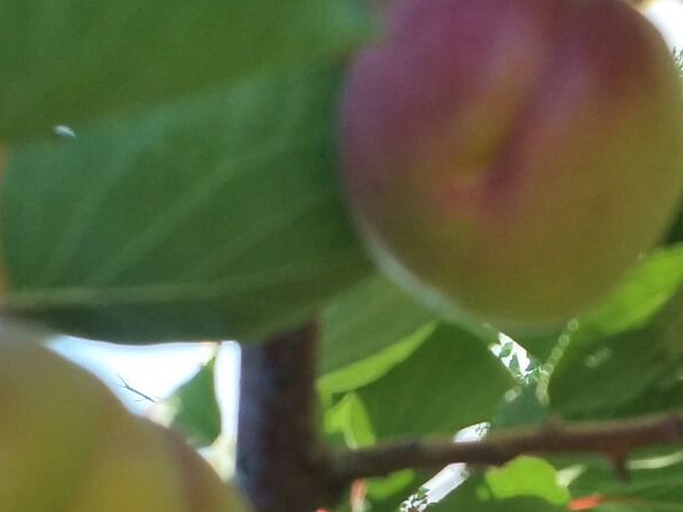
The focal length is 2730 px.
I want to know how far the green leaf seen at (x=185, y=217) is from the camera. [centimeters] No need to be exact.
27 cm.
